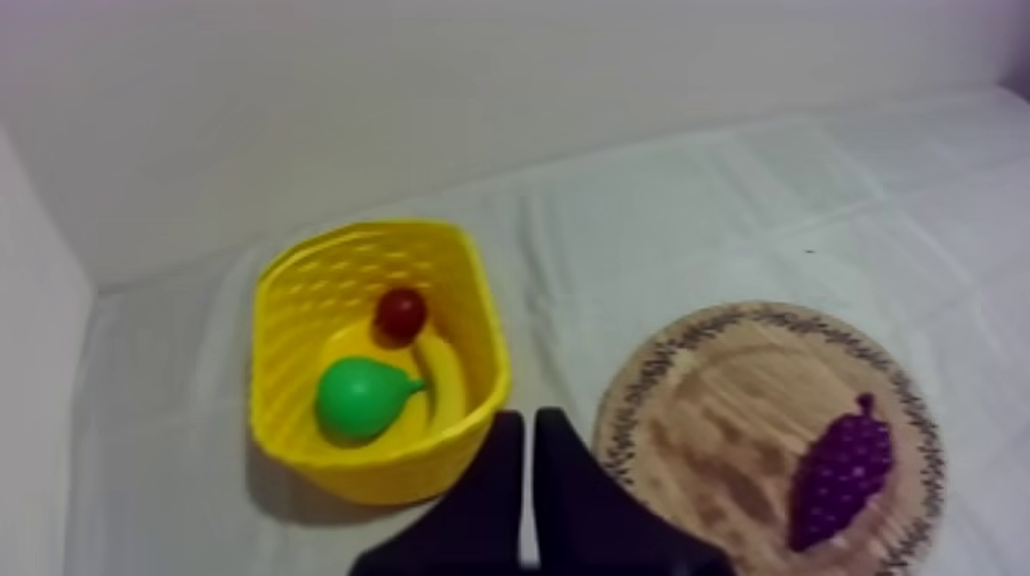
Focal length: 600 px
Jaw opening for the small red fruit at [402, 311], in cm? No need to be exact. Write numbers in words.
five centimetres
the small red fruit at [402, 311] or the green pear at [362, 397] nearer to camera
the green pear
I need to know which of the basket at [385, 469] and the banana at [446, 368] is farther from the camera.
the banana
what depth is the board at [722, 415] at
In cm, please. No need to be exact. Write numbers in words.
forty-eight centimetres
